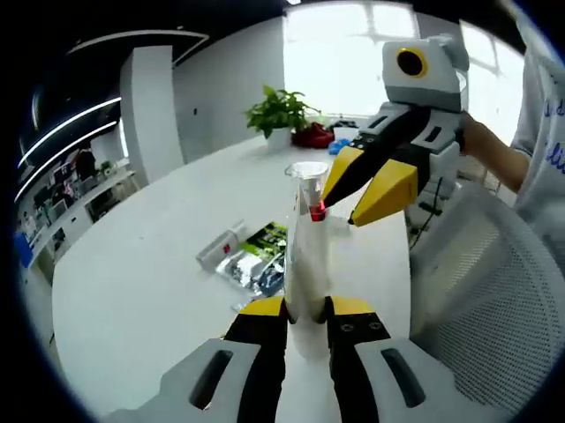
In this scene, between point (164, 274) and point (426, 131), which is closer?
point (426, 131)

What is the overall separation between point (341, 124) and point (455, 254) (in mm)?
1296

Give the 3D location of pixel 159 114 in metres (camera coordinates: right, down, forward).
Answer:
(-1.920, -1.401, 1.690)

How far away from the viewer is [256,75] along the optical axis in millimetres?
1907

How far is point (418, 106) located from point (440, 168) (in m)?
0.074

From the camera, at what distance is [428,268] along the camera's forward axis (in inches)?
9.16

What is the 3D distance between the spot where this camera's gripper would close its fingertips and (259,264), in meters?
0.172

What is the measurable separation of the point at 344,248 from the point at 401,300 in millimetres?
132

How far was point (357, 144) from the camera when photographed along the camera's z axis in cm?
12.7

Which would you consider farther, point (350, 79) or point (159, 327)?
point (350, 79)

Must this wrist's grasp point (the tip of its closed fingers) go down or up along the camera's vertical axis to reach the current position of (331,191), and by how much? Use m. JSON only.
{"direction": "up", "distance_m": 0.067}

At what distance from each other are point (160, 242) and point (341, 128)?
83.8 cm

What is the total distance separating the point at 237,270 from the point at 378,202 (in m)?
0.247

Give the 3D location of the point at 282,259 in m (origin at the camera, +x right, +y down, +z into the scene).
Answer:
(-0.029, 0.066, 0.291)

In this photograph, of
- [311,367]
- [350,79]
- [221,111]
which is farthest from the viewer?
[221,111]

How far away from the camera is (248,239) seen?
33.7 centimetres

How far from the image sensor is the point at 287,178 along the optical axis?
0.595 m

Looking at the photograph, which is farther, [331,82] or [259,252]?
[331,82]

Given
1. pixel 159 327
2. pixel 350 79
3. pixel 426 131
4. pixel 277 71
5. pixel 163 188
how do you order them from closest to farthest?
1. pixel 426 131
2. pixel 159 327
3. pixel 163 188
4. pixel 350 79
5. pixel 277 71

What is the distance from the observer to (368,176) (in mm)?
131

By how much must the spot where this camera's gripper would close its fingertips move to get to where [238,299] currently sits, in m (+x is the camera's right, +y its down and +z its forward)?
(-0.084, 0.063, 0.108)

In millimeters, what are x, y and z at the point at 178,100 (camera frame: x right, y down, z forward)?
(-2151, -2052, 2281)

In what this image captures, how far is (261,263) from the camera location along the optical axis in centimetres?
28.4

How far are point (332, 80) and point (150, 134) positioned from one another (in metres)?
2.411

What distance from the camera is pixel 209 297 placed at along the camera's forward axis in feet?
0.767

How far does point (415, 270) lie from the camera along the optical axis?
255 millimetres

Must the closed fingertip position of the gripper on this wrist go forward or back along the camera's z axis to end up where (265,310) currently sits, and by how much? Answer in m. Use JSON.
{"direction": "back", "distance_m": 0.035}
